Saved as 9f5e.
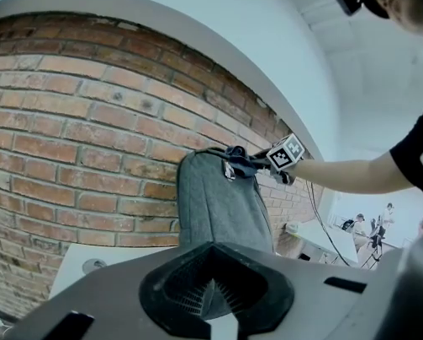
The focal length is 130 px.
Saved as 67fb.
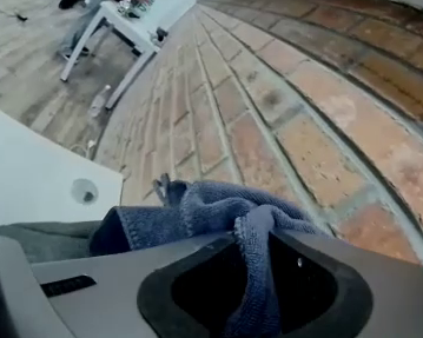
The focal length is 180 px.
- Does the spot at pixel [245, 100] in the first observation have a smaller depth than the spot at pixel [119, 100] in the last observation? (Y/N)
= Y.
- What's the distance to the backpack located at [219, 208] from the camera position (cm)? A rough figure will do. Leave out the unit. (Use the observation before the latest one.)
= 27
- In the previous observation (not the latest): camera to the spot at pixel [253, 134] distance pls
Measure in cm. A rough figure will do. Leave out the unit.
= 56
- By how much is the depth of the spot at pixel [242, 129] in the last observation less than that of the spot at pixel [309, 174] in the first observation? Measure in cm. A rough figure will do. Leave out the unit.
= 9
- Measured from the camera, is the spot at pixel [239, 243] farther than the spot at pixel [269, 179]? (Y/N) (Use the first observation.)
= N.
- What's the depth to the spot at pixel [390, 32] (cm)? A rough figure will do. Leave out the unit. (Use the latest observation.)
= 11
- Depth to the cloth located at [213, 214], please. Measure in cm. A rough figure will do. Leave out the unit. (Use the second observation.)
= 11
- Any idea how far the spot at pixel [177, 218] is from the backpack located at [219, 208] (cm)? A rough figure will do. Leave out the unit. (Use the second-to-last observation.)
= 21
